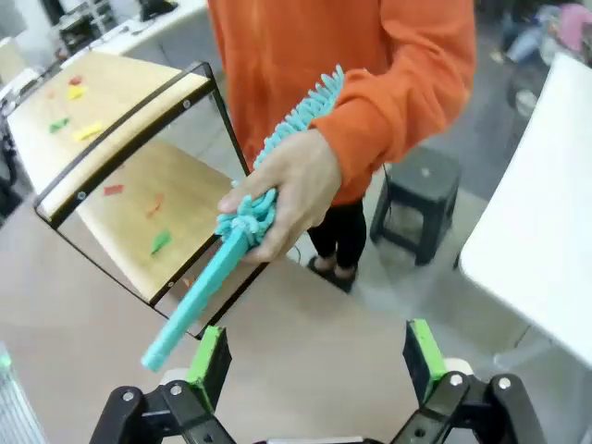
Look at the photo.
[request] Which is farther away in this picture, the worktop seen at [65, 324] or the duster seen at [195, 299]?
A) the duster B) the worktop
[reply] B) the worktop
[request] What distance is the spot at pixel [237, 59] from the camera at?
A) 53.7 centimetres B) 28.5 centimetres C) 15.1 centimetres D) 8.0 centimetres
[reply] A) 53.7 centimetres
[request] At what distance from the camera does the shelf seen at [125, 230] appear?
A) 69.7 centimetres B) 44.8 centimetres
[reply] B) 44.8 centimetres
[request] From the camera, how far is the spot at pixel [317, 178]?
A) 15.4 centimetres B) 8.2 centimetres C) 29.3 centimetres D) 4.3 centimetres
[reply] C) 29.3 centimetres
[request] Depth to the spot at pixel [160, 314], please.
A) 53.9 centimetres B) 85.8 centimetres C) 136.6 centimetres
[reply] A) 53.9 centimetres
